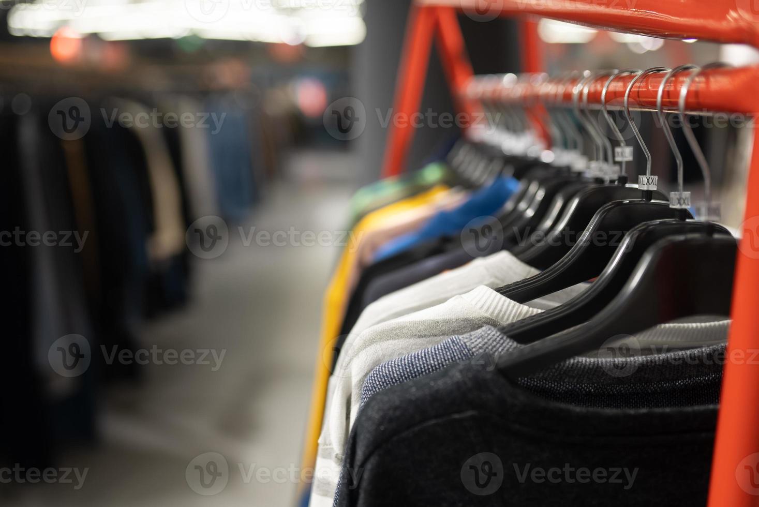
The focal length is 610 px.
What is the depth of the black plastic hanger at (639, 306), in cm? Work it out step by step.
Edges: (496, 363), (733, 293)
Actual span ~ 20.2 cm
Apparent span = sqrt((733 - 496)**2 + (363 - 293)**2) = 247 px
Depth = focal length * actual span / apparent span = 610 * 20.2 / 247 = 49.9 cm
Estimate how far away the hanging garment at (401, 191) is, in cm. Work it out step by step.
Edges: (348, 213), (444, 165)
Actual span ~ 29.4 cm
Apparent span = sqrt((444 - 348)**2 + (213 - 165)**2) = 107 px
Depth = focal length * actual span / apparent span = 610 * 29.4 / 107 = 167.6 cm
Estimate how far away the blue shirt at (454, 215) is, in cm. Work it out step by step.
Edges: (377, 261), (517, 180)
Actual span ~ 30.1 cm
Apparent span = sqrt((517 - 377)**2 + (261 - 180)**2) = 162 px
Depth = focal length * actual span / apparent span = 610 * 30.1 / 162 = 113.3 cm
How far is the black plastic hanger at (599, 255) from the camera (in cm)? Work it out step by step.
Edges: (510, 299), (667, 203)
Actual span ~ 19.5 cm
Apparent span = sqrt((667 - 510)**2 + (299 - 203)**2) = 184 px
Depth = focal length * actual span / apparent span = 610 * 19.5 / 184 = 64.6 cm
